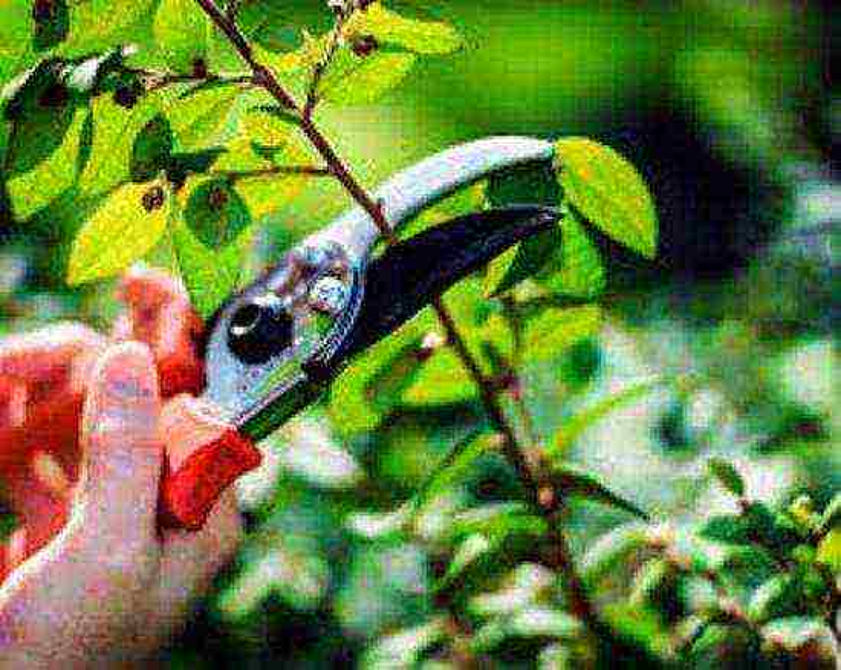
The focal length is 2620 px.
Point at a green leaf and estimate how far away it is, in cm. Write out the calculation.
Location: (609, 193)
Opposite edges: (563, 139), (656, 251)
Span in the image = sqrt((656 - 563)^2 + (251 - 139)^2) = 146 px
True span ≈ 4.0 cm
Depth = focal length * true span / span in the image = 2620 * 4.0 / 146 = 71.8 cm
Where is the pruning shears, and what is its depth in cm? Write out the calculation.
Location: (341, 308)
Opposite edges: (161, 491), (537, 139)
Span in the image = sqrt((537 - 161)^2 + (491 - 139)^2) = 515 px
True span ≈ 14.7 cm
Depth = focal length * true span / span in the image = 2620 * 14.7 / 515 = 74.8 cm
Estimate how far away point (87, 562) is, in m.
0.74
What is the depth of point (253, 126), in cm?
68.7
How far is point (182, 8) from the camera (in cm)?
66.2
